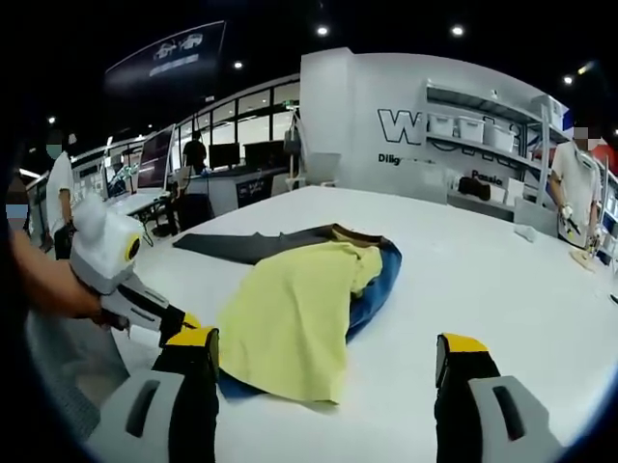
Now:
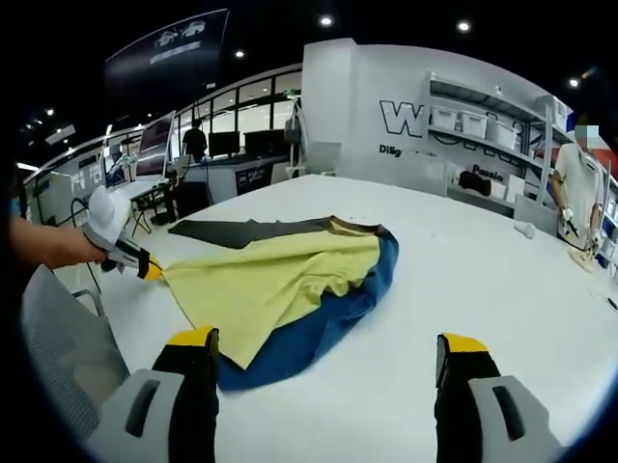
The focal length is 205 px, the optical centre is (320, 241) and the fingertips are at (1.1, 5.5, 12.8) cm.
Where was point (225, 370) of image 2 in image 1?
[228, 380]
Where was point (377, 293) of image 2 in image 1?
[374, 301]
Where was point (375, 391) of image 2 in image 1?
[376, 396]
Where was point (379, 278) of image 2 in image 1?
[379, 286]
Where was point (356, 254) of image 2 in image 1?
[359, 265]
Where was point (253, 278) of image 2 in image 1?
[258, 291]
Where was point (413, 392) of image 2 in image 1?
[413, 395]
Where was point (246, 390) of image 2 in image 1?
[248, 397]
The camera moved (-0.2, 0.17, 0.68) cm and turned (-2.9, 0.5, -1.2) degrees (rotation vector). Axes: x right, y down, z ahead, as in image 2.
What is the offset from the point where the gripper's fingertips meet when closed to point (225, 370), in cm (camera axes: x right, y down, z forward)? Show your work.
In image 1: (228, 380)
Lens distortion: too large to triangulate
Estimated depth: about 17.1 cm
Right of the camera: about -10.3 cm
Down from the camera: about 14.0 cm
From the fingertips = (right, down, depth) - fingertips = (-10.3, 14.0, 17.1) - (1.1, 5.5, 12.8) = (-11.4, 8.5, 4.3) cm
If I closed now, would that point be between the fingertips? no
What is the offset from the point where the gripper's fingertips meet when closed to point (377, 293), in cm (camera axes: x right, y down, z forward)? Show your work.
In image 1: (374, 301)
Lens distortion: small
Without the rotation = (374, 301) rotated by (2.9, -0.5, 1.2) degrees = (370, 291)
Disparity in x = 370 - 377 = -7 px, too small to triangulate
Estimated depth: about 25.7 cm
Right of the camera: about 7.4 cm
Down from the camera: about 6.9 cm
From the fingertips = (right, down, depth) - fingertips = (7.4, 6.9, 25.7) - (1.1, 5.5, 12.8) = (6.3, 1.4, 12.9) cm
If I closed now, would that point be between the fingertips? no
